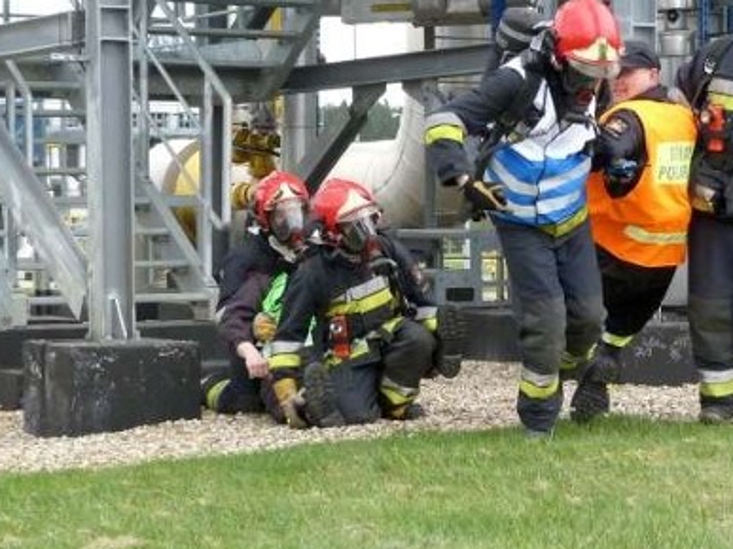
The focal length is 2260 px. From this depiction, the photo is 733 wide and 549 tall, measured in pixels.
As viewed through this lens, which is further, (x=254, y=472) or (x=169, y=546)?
(x=254, y=472)

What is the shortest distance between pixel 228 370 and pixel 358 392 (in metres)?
1.69

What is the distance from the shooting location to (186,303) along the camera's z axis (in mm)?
14715

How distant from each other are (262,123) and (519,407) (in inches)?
378

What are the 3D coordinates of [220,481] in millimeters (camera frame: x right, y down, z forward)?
(-528, 753, 8263)

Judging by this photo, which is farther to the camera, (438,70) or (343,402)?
(438,70)

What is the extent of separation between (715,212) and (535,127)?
3.04ft

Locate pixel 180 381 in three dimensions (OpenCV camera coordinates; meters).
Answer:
(-0.87, 0.50, 10.72)

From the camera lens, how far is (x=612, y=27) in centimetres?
925

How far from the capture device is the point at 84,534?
23.3 ft

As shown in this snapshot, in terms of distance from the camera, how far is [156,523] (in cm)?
731

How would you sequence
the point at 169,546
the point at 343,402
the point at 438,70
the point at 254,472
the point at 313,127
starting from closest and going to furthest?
the point at 169,546 < the point at 254,472 < the point at 343,402 < the point at 438,70 < the point at 313,127

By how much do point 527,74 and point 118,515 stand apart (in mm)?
2738

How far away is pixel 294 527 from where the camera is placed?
7.14m

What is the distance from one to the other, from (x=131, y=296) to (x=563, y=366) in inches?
94.0

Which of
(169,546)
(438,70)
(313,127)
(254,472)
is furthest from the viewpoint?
(313,127)

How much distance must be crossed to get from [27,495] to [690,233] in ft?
10.8

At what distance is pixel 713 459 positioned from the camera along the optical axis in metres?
8.45

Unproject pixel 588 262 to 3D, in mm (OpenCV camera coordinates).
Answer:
(925, -51, 9403)

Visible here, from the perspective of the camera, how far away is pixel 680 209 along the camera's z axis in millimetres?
9538

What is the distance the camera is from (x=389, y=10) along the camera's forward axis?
1667 cm

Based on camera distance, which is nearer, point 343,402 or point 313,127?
point 343,402

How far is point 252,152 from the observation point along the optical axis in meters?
18.9
